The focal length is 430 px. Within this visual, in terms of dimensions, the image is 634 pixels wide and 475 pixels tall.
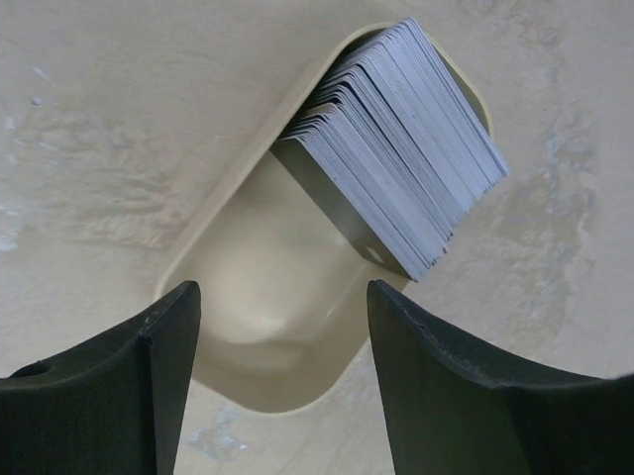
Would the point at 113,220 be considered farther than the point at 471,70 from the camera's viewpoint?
No

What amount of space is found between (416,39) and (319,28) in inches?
2.56

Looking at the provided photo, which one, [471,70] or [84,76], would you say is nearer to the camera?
[84,76]

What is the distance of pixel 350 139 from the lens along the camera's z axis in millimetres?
175

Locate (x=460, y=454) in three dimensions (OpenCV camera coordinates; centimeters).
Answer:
(2.4, 3.6, 7.2)

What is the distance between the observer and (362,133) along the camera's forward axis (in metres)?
0.176

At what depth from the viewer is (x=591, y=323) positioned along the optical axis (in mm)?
336

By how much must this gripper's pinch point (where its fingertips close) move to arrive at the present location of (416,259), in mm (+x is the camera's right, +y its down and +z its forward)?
(56, -8, 47)

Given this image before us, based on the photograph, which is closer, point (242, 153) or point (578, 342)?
point (242, 153)

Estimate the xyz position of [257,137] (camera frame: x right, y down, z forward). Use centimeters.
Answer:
(-2.9, -4.8, 20.6)

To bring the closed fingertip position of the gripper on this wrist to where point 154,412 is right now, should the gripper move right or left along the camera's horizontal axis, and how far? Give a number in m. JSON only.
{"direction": "left", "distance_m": 0.025}

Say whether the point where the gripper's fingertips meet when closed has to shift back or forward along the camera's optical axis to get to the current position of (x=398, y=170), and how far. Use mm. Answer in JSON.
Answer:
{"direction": "forward", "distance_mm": 36}

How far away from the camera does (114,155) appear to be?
197 millimetres

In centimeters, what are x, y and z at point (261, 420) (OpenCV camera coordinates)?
(-3.3, 10.8, 24.9)

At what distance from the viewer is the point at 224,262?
8.86 inches

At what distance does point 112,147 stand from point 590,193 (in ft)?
1.014

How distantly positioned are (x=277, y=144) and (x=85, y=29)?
9.9cm

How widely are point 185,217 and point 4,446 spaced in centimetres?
17.1

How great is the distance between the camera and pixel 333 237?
0.800 ft

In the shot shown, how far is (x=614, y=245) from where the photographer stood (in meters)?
0.330

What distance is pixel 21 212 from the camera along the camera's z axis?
186 millimetres

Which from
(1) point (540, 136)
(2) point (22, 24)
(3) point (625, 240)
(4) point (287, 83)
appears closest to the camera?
(2) point (22, 24)

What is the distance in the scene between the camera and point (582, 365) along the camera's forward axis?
34.1 cm

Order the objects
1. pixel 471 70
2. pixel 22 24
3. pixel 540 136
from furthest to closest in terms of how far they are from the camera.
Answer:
pixel 540 136, pixel 471 70, pixel 22 24

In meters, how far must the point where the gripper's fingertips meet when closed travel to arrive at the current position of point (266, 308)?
0.093

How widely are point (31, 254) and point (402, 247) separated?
171mm

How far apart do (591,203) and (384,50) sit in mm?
222
